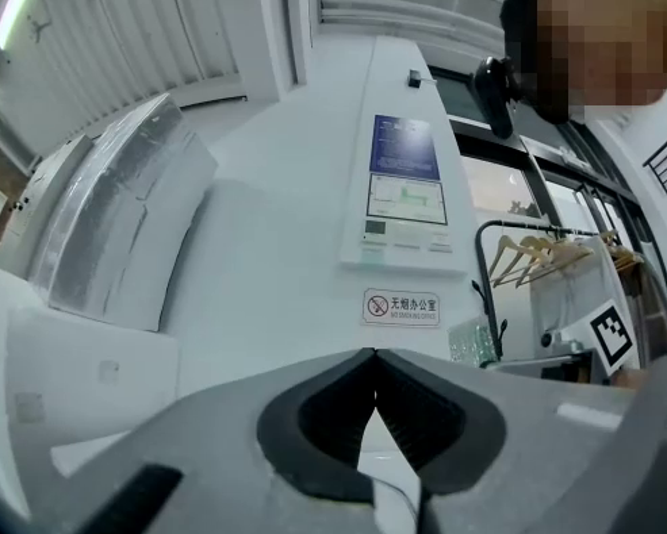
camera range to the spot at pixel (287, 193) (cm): 80
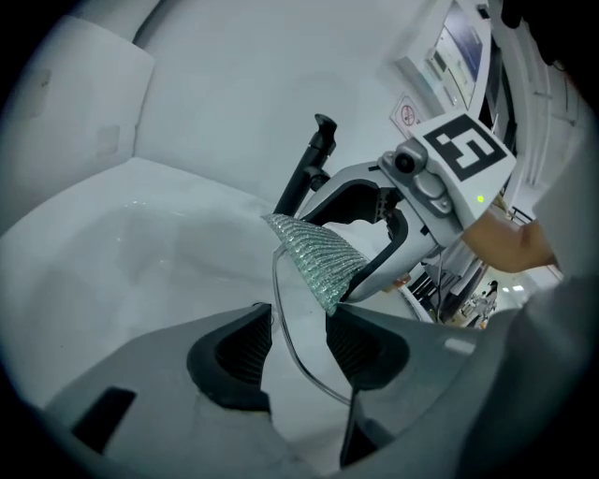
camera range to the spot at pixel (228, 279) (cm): 24
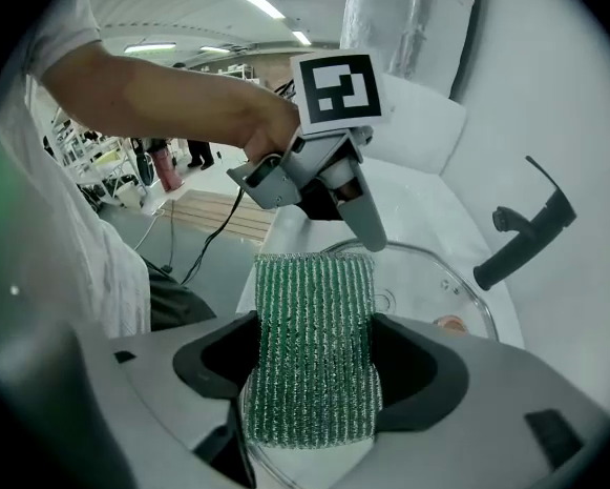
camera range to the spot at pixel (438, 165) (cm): 37
